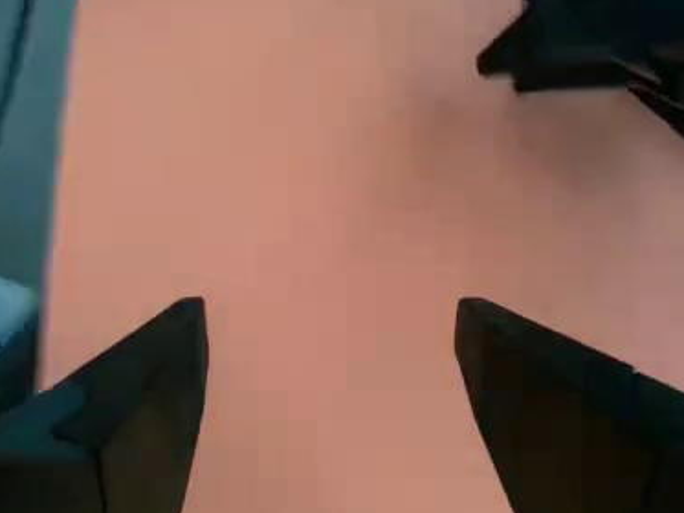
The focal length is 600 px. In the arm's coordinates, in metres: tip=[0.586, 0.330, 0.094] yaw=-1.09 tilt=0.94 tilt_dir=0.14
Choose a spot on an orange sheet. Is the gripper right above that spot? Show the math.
Orange sheet: pixel (314, 182)
Spot straight below the gripper: (199, 411)
Gap right in the image ≈ 0.039 m
Gap up in the image ≈ 0.090 m
Image right, in the arm's axes = (cos(yaw), sin(yaw)) = (cos(-1.09), sin(-1.09)) = (0.462, -0.887)
Image up, in the arm's axes = (-sin(yaw), cos(yaw)) = (0.887, 0.462)
Move = gap right × image right + gap up × image up = 0.039 × (0.462, -0.887) + 0.090 × (0.887, 0.462) = (0.098, 0.007) m
Goal = tip + move = (0.586, 0.330) + (0.098, 0.007) = (0.684, 0.337) m
Length of the move = √(0.098² + 0.007²) = 0.098 m
Lined up (within 0.02 m)? 0.098 ≥ 0.02, so no
